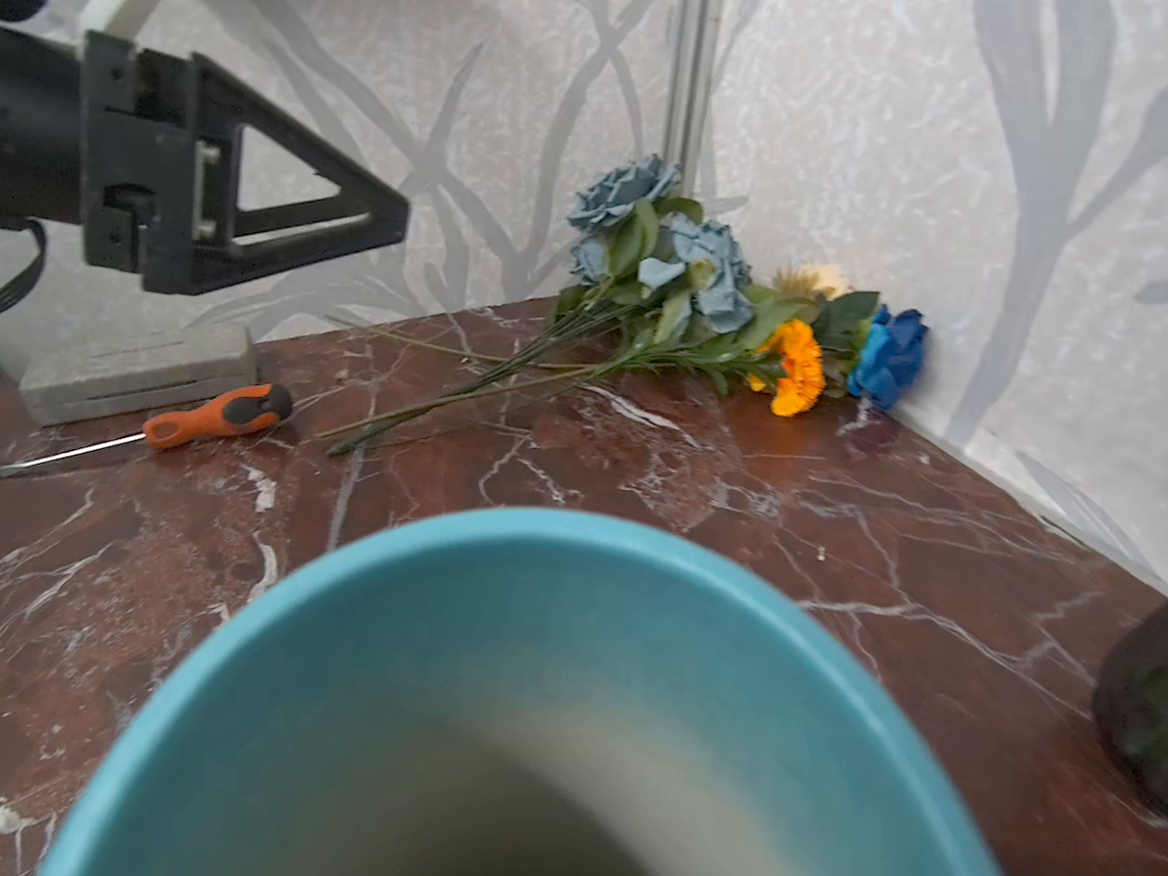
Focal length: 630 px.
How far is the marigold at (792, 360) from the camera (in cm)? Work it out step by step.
True span ≈ 6.6 cm
Edges: (784, 323), (803, 411)
Span in pixels = √((803 - 784)² + (411 - 323)²) = 90 px
Depth = focal length · true span / span in pixels = 630 · 6.6 / 90 = 46.2 cm
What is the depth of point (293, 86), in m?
0.58
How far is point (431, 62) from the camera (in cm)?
60.8
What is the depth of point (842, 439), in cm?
47.2
